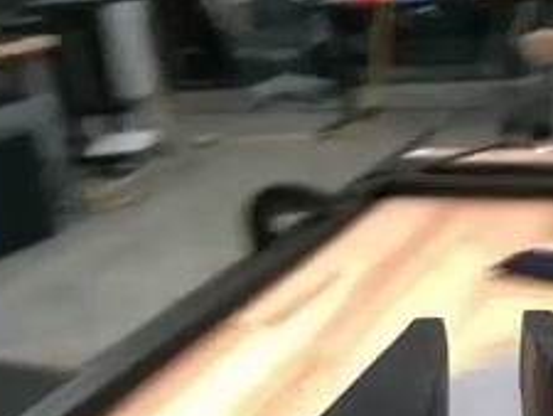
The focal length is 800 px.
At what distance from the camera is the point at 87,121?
465.5 centimetres

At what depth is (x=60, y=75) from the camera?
4383 millimetres

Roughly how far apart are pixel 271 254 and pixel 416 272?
12.6 cm

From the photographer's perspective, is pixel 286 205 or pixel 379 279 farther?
pixel 286 205

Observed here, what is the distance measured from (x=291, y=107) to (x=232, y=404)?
4867 millimetres

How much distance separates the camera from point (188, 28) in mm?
5564

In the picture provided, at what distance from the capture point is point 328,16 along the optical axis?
16.068 feet

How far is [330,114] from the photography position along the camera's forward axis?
16.421ft

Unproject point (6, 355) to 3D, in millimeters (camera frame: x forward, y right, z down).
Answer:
(2610, -818, 455)

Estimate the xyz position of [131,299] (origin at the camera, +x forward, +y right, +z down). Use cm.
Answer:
(290.4, -49.4, 31.9)

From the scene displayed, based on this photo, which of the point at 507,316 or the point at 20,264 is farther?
the point at 20,264

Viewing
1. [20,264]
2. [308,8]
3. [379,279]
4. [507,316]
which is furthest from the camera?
[308,8]

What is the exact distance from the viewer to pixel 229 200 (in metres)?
3.873

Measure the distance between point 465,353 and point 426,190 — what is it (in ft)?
1.133

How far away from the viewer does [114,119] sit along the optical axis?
490.3 cm

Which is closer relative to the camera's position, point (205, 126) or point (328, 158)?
point (328, 158)

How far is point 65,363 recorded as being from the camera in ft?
8.205

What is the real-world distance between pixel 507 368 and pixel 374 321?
121 mm

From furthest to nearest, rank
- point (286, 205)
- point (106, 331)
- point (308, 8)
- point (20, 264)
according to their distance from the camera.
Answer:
point (308, 8), point (20, 264), point (106, 331), point (286, 205)

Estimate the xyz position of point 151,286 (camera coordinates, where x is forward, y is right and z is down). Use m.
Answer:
(3.006, -0.442, 0.286)

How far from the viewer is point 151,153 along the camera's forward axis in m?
4.702

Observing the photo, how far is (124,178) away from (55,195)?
2.163 ft

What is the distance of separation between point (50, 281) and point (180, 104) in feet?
8.918
